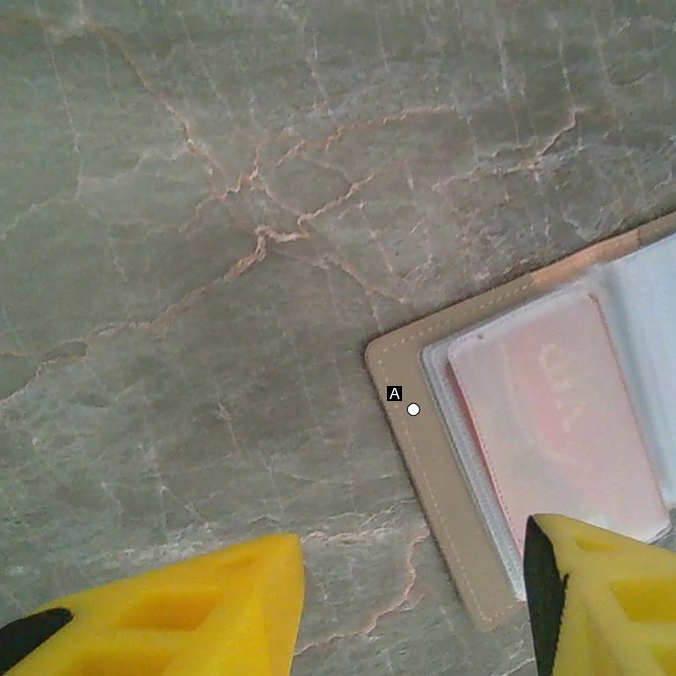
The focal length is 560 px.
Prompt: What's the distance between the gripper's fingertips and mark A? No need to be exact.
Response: 8 centimetres

